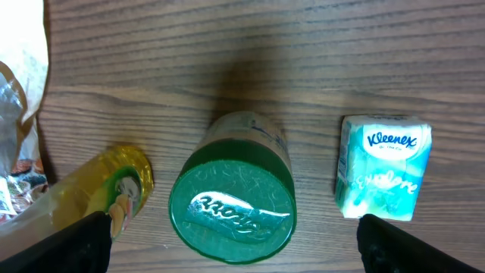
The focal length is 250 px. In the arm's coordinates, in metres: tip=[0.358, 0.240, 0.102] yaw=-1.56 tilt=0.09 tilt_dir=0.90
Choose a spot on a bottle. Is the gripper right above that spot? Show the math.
Bottle: pixel (108, 186)
Where the gripper would land: (242, 200)
Gap right in the image ≈ -0.093 m
Gap up in the image ≈ -0.025 m (measured parallel to the ground, though from here the point appears above the landing spot)
Image right, in the arm's axes = (cos(yaw), sin(yaw)) = (cos(-1.56), sin(-1.56)) = (0.011, -1.000)
Image up, in the arm's axes = (-sin(yaw), cos(yaw)) = (1.000, 0.011)
Move = gap right × image right + gap up × image up = -0.093 × (0.011, -1.000) + (-0.025) × (1.000, 0.011) = (-0.026, 0.093) m
New position = tip + move = (0.358, 0.240) + (-0.026, 0.093) = (0.332, 0.333) m
Length of the move = √((-0.026)² + 0.093²) = 0.097 m
Lined up (within 0.02 m)? 0.097 ≥ 0.02, so no
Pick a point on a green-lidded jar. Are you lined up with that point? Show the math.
Green-lidded jar: pixel (233, 205)
Where the gripper would land: (242, 200)
Gap right in the image ≈ -0.004 m
Gap up in the image ≈ -0.003 m
Image right, in the arm's axes = (cos(yaw), sin(yaw)) = (cos(-1.56), sin(-1.56)) = (0.011, -1.000)
Image up, in the arm's axes = (-sin(yaw), cos(yaw)) = (1.000, 0.011)
Move = gap right × image right + gap up × image up = -0.004 × (0.011, -1.000) + (-0.003) × (1.000, 0.011) = (-0.003, 0.004) m
New position = tip + move = (0.358, 0.240) + (-0.003, 0.004) = (0.355, 0.244) m
Length of the move = √((-0.003)² + 0.004²) = 0.005 m
Lined up (within 0.02 m)? 0.005 < 0.02, so yes
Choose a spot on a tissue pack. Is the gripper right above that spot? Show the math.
Tissue pack: pixel (384, 140)
Where the gripper would land: (242, 200)
Gap right in the image ≈ 0.089 m
Gap up in the image ≈ 0.006 m
Image right, in the arm's axes = (cos(yaw), sin(yaw)) = (cos(-1.56), sin(-1.56)) = (0.011, -1.000)
Image up, in the arm's axes = (-sin(yaw), cos(yaw)) = (1.000, 0.011)
Move = gap right × image right + gap up × image up = 0.089 × (0.011, -1.000) + 0.006 × (1.000, 0.011) = (0.007, -0.089) m
New position = tip + move = (0.358, 0.240) + (0.007, -0.089) = (0.365, 0.151) m
Length of the move = √(0.007² + (-0.089)²) = 0.089 m
Lined up (within 0.02 m)? 0.089 ≥ 0.02, so no
